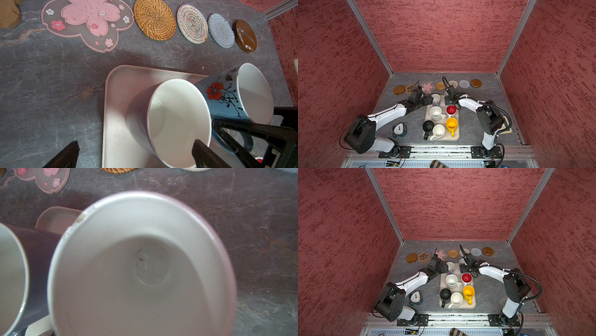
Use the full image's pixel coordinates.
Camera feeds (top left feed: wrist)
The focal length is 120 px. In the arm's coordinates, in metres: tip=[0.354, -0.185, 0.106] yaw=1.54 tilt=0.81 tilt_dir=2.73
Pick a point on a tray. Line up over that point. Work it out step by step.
Tray: pixel (114, 103)
Going straight down, the gripper lands at: (112, 132)
Error right in the image ≈ 0.002 m
Error up in the image ≈ 0.041 m
Image right, in the arm's axes = (cos(yaw), sin(yaw)) = (cos(1.54), sin(1.54)) = (0.031, 1.000)
Image up, in the arm's axes = (-sin(yaw), cos(yaw)) = (-1.000, 0.031)
Move = error right × image right + error up × image up = 0.002 × (0.031, 1.000) + 0.041 × (-1.000, 0.031) = (-0.041, 0.003) m
Goal = tip + move = (0.354, -0.185) + (-0.041, 0.003) = (0.313, -0.182) m
Distance to move = √((-0.041)² + 0.003²) = 0.041 m
Lined up before moving (within 0.02 m)? 0.041 ≥ 0.02, so no
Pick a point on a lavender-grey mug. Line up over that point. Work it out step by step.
Lavender-grey mug: pixel (177, 121)
Going straight down, the gripper lands at: (112, 132)
Error right in the image ≈ 0.094 m
Error up in the image ≈ 0.015 m
Image right, in the arm's axes = (cos(yaw), sin(yaw)) = (cos(1.54), sin(1.54)) = (0.031, 1.000)
Image up, in the arm's axes = (-sin(yaw), cos(yaw)) = (-1.000, 0.031)
Move = error right × image right + error up × image up = 0.094 × (0.031, 1.000) + 0.015 × (-1.000, 0.031) = (-0.012, 0.094) m
Goal = tip + move = (0.354, -0.185) + (-0.012, 0.094) = (0.342, -0.091) m
Distance to move = √((-0.012)² + 0.094²) = 0.095 m
Lined up before moving (within 0.02 m)? 0.095 ≥ 0.02, so no
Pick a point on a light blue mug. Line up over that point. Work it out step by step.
Light blue mug: pixel (225, 96)
Going straight down, the gripper lands at: (112, 132)
Error right in the image ≈ 0.140 m
Error up in the image ≈ 0.046 m
Image right, in the arm's axes = (cos(yaw), sin(yaw)) = (cos(1.54), sin(1.54)) = (0.031, 1.000)
Image up, in the arm's axes = (-sin(yaw), cos(yaw)) = (-1.000, 0.031)
Move = error right × image right + error up × image up = 0.140 × (0.031, 1.000) + 0.046 × (-1.000, 0.031) = (-0.042, 0.141) m
Goal = tip + move = (0.354, -0.185) + (-0.042, 0.141) = (0.312, -0.044) m
Distance to move = √((-0.042)² + 0.141²) = 0.147 m
Lined up before moving (within 0.02 m)? 0.147 ≥ 0.02, so no
